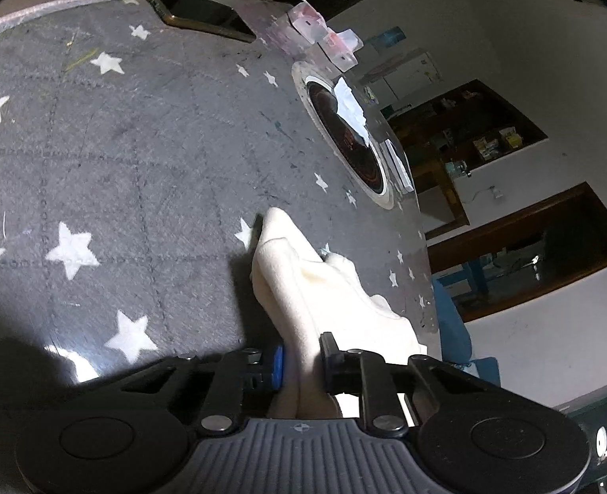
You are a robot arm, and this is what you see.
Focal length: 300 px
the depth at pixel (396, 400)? The camera is 6.7 cm from pixel (396, 400).
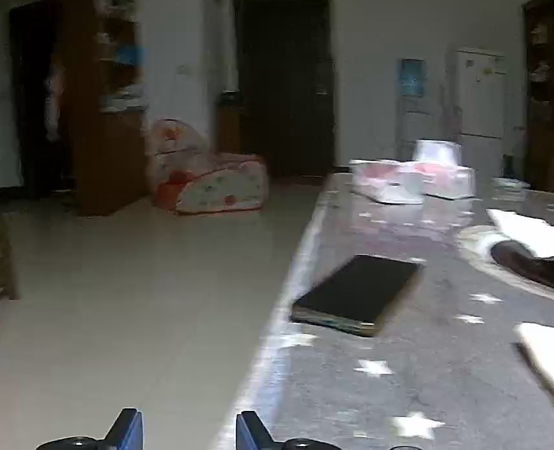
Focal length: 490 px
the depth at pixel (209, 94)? The camera is 425.5 cm from pixel (209, 94).
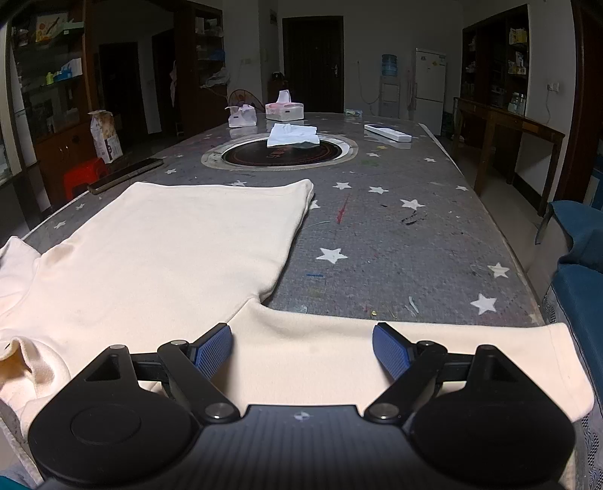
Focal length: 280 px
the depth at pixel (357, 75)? The camera is 387.0 cm from pixel (357, 75).
